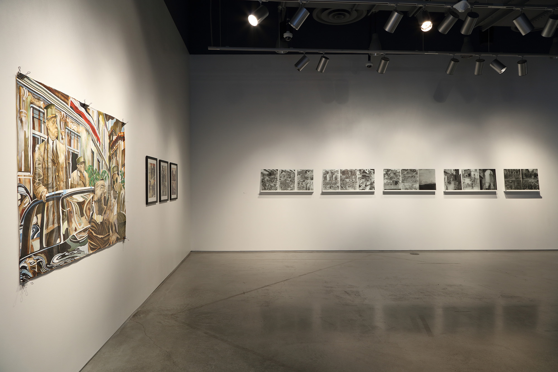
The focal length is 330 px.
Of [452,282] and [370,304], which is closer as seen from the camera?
[370,304]

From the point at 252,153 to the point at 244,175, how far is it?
0.57 meters

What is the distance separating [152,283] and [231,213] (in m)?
3.12

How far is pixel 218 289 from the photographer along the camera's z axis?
16.1 ft

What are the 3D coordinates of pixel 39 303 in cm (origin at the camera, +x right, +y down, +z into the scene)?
(-159, 78, 218)

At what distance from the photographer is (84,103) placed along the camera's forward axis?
2848mm

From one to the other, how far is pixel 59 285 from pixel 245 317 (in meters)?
2.07

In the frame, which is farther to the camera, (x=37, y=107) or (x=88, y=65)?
(x=88, y=65)

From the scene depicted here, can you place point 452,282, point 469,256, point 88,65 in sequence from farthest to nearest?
point 469,256 → point 452,282 → point 88,65

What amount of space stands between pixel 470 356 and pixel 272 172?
5.38 m

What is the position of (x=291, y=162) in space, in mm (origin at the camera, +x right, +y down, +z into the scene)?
(303, -554, 7699)

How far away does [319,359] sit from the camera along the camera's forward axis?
116 inches

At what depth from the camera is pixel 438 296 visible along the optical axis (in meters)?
4.59

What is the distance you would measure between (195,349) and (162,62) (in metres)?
4.28

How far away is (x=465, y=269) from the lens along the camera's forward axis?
19.8 feet

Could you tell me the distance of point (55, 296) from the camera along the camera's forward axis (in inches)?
92.8

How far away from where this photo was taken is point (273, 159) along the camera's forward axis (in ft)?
25.2

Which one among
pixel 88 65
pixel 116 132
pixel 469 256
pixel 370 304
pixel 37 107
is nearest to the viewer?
pixel 37 107

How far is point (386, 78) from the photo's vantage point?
775 cm

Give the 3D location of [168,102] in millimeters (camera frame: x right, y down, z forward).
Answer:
(-1896, -1421, 5633)

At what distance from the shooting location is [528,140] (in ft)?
25.5

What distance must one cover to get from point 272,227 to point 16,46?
20.1 ft

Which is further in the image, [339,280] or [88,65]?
[339,280]
